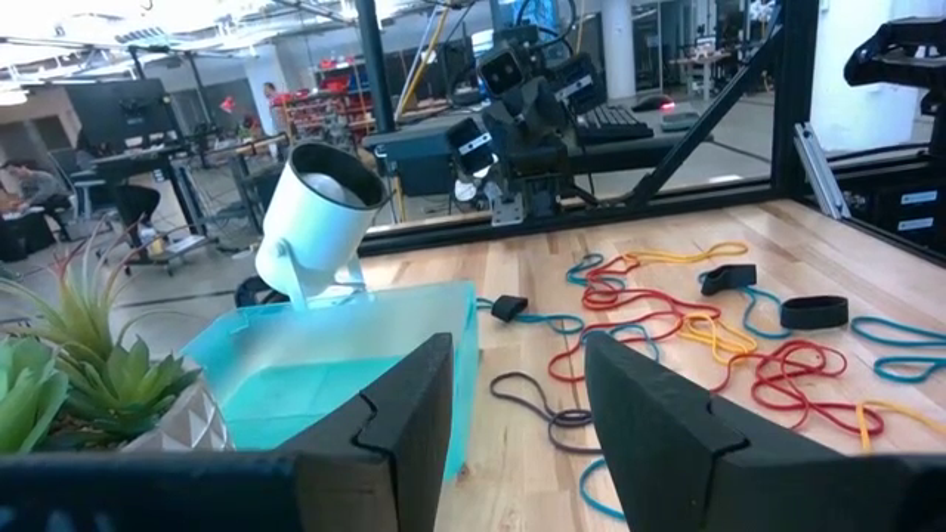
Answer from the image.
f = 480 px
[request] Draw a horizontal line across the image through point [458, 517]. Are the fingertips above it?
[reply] Yes
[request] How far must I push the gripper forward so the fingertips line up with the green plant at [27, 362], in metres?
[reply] Around 0.062m
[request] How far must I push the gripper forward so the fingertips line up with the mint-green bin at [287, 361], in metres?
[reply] Around 0.249m
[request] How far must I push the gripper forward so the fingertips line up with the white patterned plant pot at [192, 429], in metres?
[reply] Around 0.084m
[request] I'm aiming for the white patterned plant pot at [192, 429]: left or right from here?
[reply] Left
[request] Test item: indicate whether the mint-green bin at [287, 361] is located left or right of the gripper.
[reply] Left
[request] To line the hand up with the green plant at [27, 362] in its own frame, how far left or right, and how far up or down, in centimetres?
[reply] Left 18.4cm / down 4.0cm
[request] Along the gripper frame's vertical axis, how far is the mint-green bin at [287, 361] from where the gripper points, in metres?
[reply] Down 0.150m
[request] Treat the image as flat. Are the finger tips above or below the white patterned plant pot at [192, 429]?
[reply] Above
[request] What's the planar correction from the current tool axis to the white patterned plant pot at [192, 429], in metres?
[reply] Left 0.142m / down 0.088m
